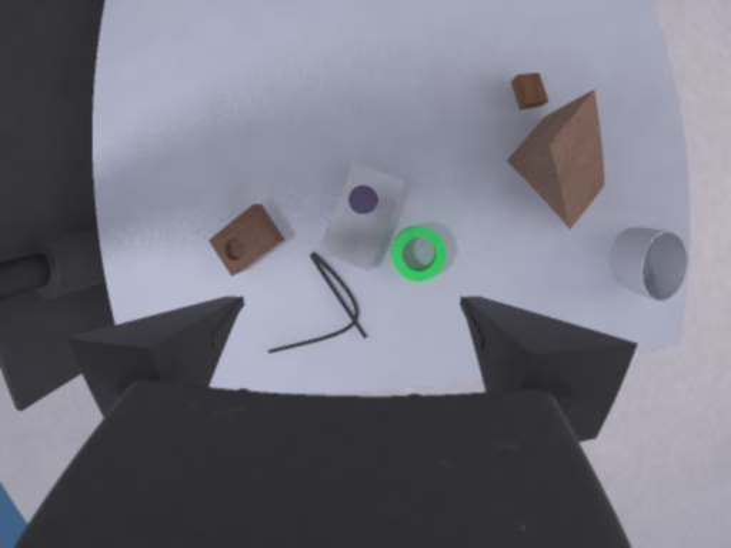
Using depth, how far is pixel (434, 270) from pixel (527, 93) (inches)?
7.7 inches.
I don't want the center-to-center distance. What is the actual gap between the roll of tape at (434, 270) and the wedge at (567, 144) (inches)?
4.0 inches.
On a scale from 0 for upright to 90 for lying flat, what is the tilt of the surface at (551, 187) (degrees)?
0 deg.
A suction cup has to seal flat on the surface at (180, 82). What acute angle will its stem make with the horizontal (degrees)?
90 deg.
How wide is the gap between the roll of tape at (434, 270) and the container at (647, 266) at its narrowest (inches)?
7.6 inches.
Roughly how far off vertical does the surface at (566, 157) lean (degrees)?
45 deg.
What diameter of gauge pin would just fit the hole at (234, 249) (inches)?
0.9 inches.
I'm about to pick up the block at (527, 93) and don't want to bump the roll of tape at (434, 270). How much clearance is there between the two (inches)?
6.1 inches.
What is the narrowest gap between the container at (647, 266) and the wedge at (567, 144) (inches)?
2.0 inches.
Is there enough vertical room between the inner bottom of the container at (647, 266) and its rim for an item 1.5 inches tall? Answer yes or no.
Yes.
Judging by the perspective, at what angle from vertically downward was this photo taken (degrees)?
11 deg.
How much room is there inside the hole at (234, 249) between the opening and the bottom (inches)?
0.3 inches.
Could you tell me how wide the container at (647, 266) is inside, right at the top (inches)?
2.7 inches.
